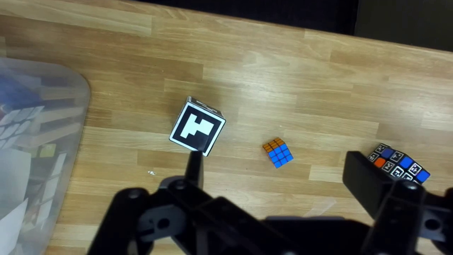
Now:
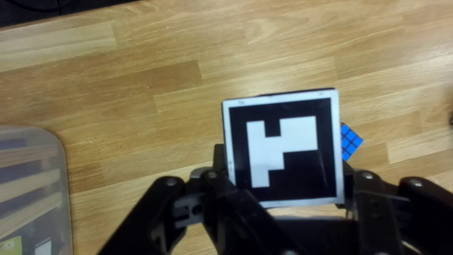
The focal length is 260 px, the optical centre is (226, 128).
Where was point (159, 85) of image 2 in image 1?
[171, 72]
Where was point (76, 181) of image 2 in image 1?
[90, 118]
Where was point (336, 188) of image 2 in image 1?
moved
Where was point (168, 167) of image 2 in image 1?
[159, 130]
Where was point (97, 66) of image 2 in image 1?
[132, 44]
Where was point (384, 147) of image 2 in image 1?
[309, 167]
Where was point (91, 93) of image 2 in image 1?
[122, 61]
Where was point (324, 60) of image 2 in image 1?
[289, 95]
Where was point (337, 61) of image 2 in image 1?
[298, 100]
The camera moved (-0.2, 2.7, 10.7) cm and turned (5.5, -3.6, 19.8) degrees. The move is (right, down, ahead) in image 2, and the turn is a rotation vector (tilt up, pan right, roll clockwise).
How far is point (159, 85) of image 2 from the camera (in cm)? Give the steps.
Same point in image 1: (171, 72)
Lens distortion: small
With the camera's turn undone = (171, 72) rotated by (-5.5, 3.6, -19.8) degrees = (177, 116)
Parallax in y = 116 - 85 = 31 px
Pixels from centre = 116 - 128 = -12 px
Depth = (focal length * move down - pixels from centre * move ahead) / parallax = (260 * 2.7 - (-12) * 10.7) / 31 = (702 - (-128.4)) / 31 = 830.4 / 31 = 26.8 cm
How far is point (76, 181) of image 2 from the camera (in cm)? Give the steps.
Same point in image 1: (90, 118)
Lens distortion: small
With the camera's turn undone = (90, 118) rotated by (-5.5, 3.6, -19.8) degrees = (117, 185)
Parallax in x = 117 - 76 = 41 px
Pixels from centre = 117 - 226 = -109 px
Depth = (focal length * move right - pixels from centre * move ahead) / parallax = (260 * (-0.2) - (-109) * 10.7) / 41 = (-52 - (-1166.3)) / 41 = 1114.3 / 41 = 27.2 cm
